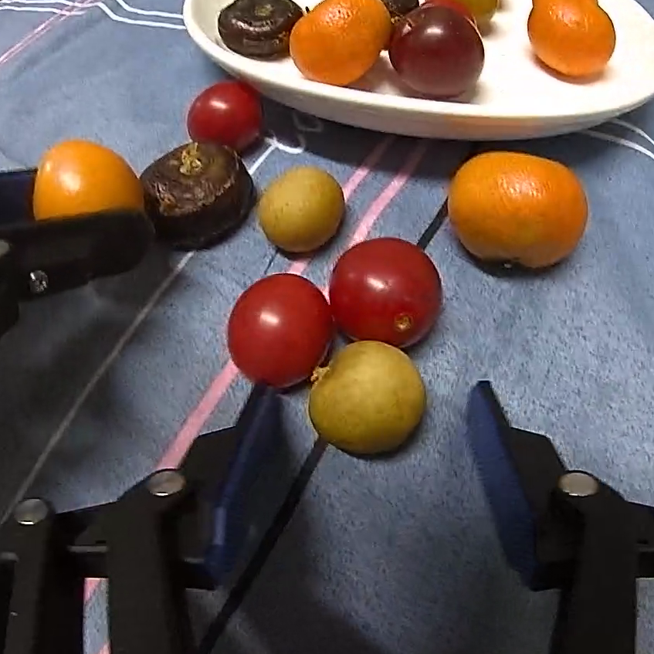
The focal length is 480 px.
Please tell me the depth of the red tomato near (386, 285) as seen from the camera. Roughly is fine. approximately 12 cm
How far is the red tomato near (386, 285) away from the orange near (519, 208)? Roughly is fine. approximately 4 cm
In the real world, how wide is the yellow-green fruit near (369, 400)? Roughly is fine. approximately 3 cm
Check which of the orange near (519, 208) and the yellow-green fruit near (369, 400) is farther from the camera. the orange
